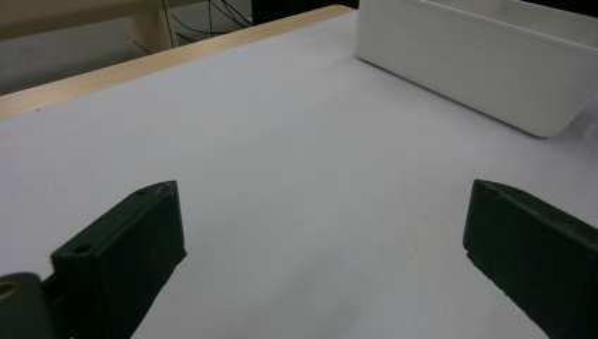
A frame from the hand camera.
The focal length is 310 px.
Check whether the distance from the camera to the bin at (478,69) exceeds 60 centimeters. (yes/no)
No
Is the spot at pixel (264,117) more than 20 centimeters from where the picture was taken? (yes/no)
Yes
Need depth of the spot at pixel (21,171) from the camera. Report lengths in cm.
25.1 centimeters
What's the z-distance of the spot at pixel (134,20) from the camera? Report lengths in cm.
176.5 centimeters
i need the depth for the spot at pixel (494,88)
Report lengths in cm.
31.7 centimeters
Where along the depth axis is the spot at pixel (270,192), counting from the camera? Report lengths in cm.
25.2 centimeters
